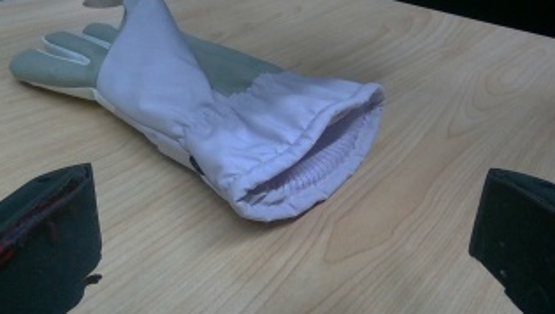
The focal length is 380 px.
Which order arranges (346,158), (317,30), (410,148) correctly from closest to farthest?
(346,158) < (410,148) < (317,30)

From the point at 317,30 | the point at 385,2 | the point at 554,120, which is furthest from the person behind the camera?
the point at 385,2

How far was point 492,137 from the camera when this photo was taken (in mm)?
240

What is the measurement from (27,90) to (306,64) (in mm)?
208

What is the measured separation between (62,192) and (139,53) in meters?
0.162

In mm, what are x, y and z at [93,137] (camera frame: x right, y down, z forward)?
(-108, -11, 216)

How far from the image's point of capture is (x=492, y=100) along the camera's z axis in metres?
0.277

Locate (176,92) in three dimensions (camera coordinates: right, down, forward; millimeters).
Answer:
(-51, -33, 190)

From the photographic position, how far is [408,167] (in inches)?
8.32

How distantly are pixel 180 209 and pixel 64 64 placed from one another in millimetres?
143

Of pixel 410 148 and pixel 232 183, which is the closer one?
pixel 232 183

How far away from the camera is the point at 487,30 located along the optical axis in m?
0.394

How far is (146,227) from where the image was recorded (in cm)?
16.4

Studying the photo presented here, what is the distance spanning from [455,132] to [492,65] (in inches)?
4.80

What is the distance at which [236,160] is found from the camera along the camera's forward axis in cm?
16.2

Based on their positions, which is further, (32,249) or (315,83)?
(315,83)

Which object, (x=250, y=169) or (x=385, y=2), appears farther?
(x=385, y=2)

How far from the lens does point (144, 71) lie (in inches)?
7.98

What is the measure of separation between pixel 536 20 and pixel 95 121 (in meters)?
0.455

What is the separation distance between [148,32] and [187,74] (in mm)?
46

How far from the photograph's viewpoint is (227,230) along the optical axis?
0.167 meters

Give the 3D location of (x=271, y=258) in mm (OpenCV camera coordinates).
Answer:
(-3, 42, 156)

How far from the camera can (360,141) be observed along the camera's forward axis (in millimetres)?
211
